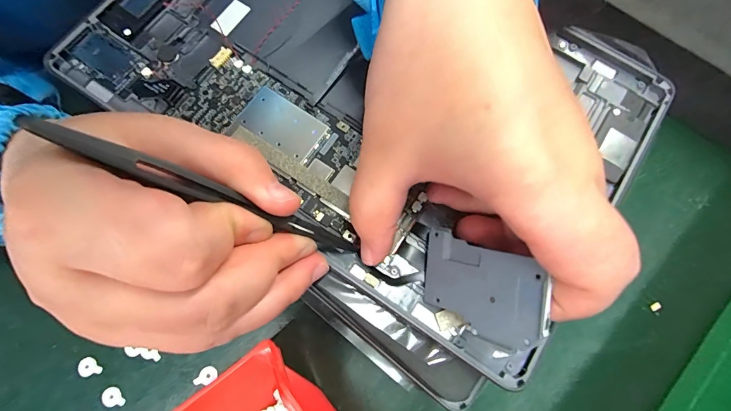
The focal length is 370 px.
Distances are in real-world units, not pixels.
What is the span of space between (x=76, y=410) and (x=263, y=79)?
0.626 feet

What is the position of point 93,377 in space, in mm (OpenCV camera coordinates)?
(-141, 89, 190)

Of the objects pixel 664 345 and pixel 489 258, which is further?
pixel 664 345

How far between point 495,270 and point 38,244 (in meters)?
0.13

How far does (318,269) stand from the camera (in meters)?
0.15

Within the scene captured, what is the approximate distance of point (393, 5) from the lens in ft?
0.38

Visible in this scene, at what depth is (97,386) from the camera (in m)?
0.19

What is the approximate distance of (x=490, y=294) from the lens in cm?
13.3

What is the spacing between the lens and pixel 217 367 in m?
0.20

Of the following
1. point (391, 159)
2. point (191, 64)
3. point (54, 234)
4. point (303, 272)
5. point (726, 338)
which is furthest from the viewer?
point (726, 338)

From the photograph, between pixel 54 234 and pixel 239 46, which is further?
pixel 239 46

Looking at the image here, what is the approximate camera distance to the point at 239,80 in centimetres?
17.9

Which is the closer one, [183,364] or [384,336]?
[384,336]

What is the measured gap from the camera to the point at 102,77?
0.580 feet

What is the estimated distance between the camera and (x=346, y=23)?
19.7 cm

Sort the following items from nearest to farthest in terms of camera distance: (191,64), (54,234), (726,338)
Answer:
1. (54,234)
2. (191,64)
3. (726,338)

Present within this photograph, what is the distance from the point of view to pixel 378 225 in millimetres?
138

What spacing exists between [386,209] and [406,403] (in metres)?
0.12

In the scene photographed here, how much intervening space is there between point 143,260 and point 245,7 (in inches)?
6.05

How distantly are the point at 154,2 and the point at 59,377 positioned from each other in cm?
19.9

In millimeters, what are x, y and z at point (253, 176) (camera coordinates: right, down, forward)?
(-38, -10, 125)

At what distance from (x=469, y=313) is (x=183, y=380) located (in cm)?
15.3

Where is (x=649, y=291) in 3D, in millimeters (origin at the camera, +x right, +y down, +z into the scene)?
(161, 49, 209)
